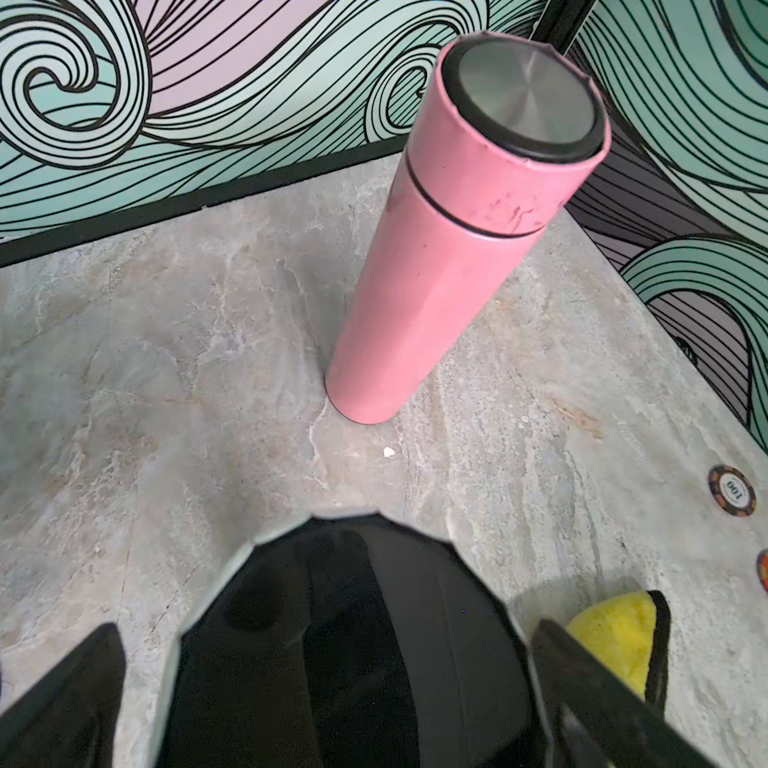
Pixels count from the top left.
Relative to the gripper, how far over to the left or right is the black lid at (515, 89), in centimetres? right by 6.1 centimetres
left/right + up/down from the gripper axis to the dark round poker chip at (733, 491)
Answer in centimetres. right by 34.2 centimetres, then down by 14.5 centimetres
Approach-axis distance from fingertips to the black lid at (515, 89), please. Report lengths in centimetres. 10.3 centimetres
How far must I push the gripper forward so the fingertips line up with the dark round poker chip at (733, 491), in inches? 8.8 inches
